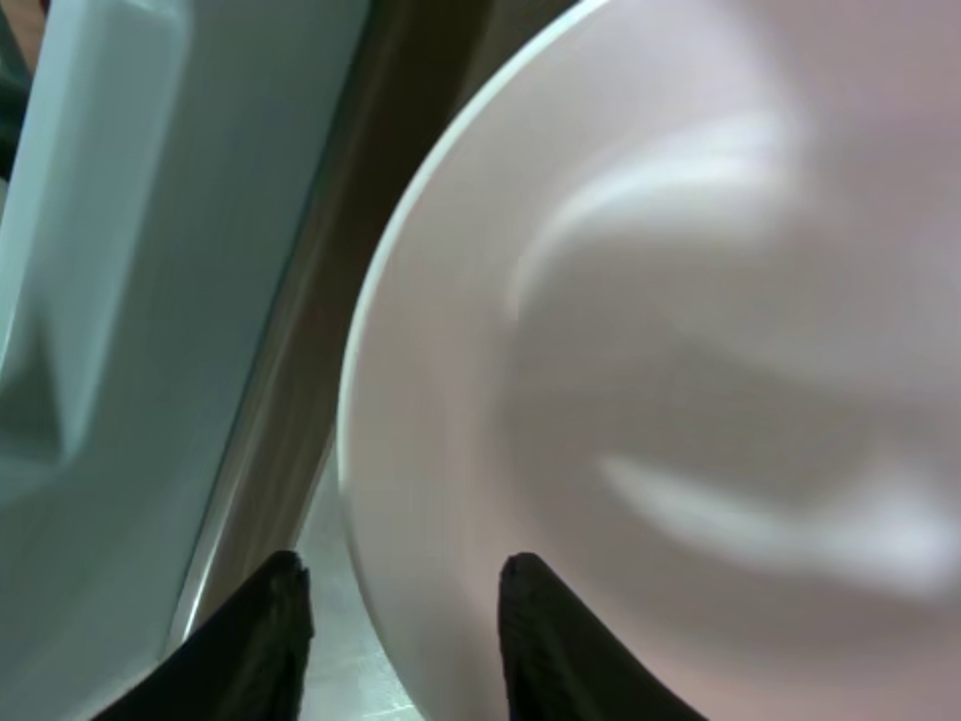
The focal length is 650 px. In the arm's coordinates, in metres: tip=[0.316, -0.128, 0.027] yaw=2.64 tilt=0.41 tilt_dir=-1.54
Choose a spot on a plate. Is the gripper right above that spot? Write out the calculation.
Plate: at (685, 393)
Going straight down, the gripper lands at: (388, 592)
Error right in the picture ≈ 0.046 m
Error up in the picture ≈ 0.027 m
Picture right, in the arm's axes = (cos(yaw), sin(yaw)) = (cos(2.64), sin(2.64)) = (-0.877, 0.481)
Picture up, in the arm's axes = (-sin(yaw), cos(yaw)) = (-0.481, -0.877)
Move = error right × picture right + error up × picture up = 0.046 × (-0.877, 0.481) + 0.027 × (-0.481, -0.877) = (-0.053, -0.002) m
New position = tip + move = (0.316, -0.128) + (-0.053, -0.002) = (0.263, -0.130) m
Length of the move = √((-0.053)² + (-0.002)²) = 0.053 m
Lined up (within 0.02 m)? 0.053 ≥ 0.02, so no
